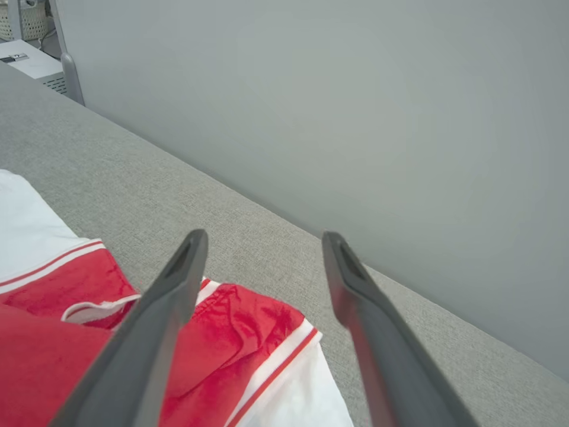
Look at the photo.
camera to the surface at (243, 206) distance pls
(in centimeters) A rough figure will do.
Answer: about 30 cm
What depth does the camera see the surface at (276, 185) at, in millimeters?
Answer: about 507 mm
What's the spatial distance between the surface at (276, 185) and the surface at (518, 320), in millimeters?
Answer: about 390 mm
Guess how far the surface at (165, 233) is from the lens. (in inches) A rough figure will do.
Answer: about 9 in
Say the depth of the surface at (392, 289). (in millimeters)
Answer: about 298 mm
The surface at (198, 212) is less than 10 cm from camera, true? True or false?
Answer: false
